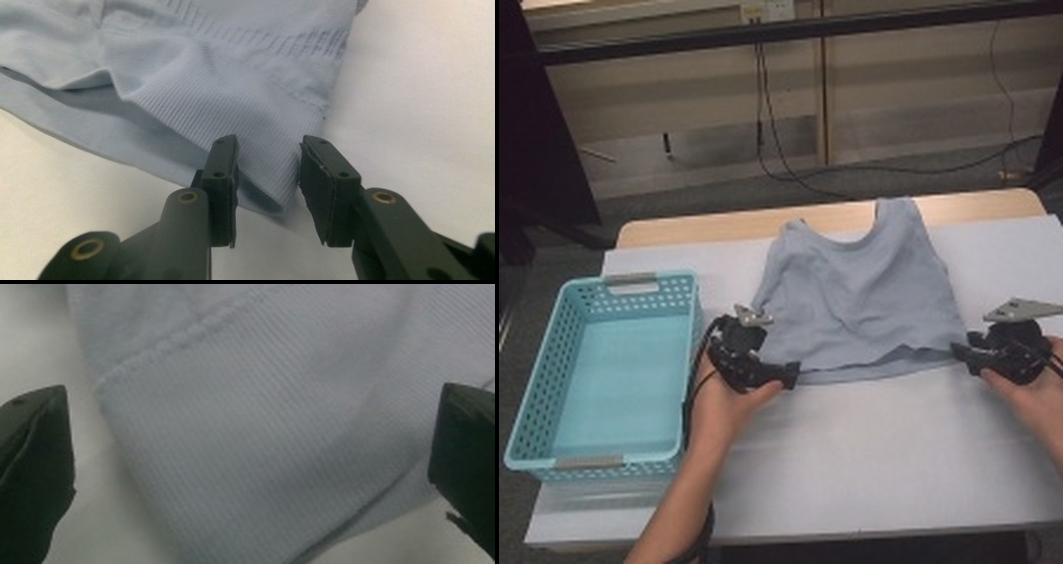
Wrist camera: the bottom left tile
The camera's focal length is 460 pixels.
**What is the distance between the camera and the hem at [256, 548] in cm?**
9.5 centimeters

**Range to pixel [264, 331] in cm?**
11.1 centimeters

**Need depth of pixel [118, 356] from the camera. In cm, please.**
10.1 centimeters

**How far into the scene is pixel [447, 445], counting from the camera in cm?**
9.1 centimeters

**Measure the hem at [256, 548] to pixel [447, 445], straight line. In cm, please.**
4.2 centimeters

**Find the distance between pixel [374, 301] and the camera. In cm, please.**
12.5 centimeters

